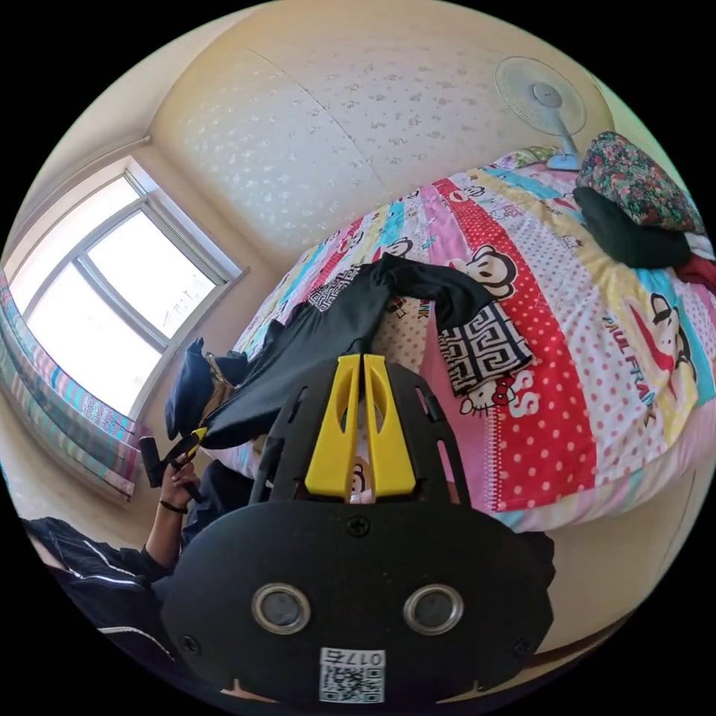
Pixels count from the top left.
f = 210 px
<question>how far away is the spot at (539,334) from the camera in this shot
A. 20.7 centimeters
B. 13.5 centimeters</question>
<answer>A.</answer>
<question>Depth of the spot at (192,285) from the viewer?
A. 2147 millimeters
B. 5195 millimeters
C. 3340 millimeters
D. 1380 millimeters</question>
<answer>D.</answer>
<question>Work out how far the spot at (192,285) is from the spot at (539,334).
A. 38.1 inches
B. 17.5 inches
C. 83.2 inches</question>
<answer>C.</answer>
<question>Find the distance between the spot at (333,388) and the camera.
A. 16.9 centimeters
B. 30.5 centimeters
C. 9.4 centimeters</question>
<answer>C.</answer>
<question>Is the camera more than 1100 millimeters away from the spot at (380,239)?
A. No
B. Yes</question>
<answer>A.</answer>
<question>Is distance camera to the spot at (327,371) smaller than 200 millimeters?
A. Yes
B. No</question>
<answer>A.</answer>
